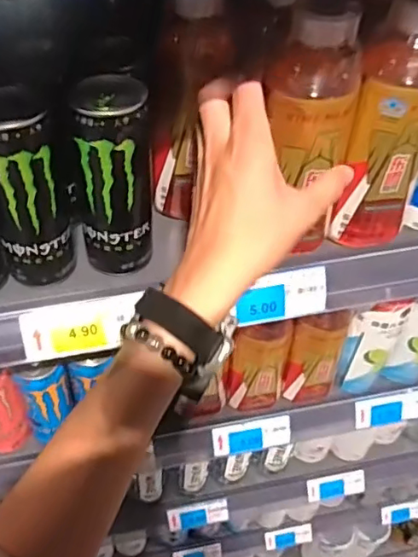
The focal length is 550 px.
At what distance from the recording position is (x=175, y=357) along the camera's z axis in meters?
0.336

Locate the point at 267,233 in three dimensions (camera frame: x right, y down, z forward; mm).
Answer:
(34, -27, 353)

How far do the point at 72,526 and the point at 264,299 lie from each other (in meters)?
0.239

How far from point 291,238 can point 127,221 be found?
0.128m

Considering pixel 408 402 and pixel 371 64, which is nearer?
pixel 371 64

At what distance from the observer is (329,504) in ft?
3.689

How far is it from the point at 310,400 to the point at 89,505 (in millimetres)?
419

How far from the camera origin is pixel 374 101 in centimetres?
41.1

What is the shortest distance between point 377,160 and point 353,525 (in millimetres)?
998

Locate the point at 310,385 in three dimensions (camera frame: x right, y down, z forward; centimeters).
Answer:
(11.6, 13.0, 66.6)

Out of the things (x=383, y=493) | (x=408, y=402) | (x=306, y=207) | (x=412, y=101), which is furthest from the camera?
(x=383, y=493)

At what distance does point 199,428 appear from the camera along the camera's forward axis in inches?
26.21

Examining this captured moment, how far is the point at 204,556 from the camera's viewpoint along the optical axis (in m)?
1.096

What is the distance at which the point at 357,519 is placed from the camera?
1185mm

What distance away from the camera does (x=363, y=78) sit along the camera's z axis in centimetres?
41.3

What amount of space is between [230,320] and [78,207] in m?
0.143

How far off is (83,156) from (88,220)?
0.062 m

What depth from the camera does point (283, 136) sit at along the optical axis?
0.403m

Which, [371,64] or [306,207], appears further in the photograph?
[371,64]

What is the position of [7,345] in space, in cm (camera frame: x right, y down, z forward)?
(-16.7, 5.6, 43.1)

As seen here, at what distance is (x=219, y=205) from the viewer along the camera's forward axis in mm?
359

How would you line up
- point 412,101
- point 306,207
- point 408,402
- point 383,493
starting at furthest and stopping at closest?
point 383,493 → point 408,402 → point 412,101 → point 306,207
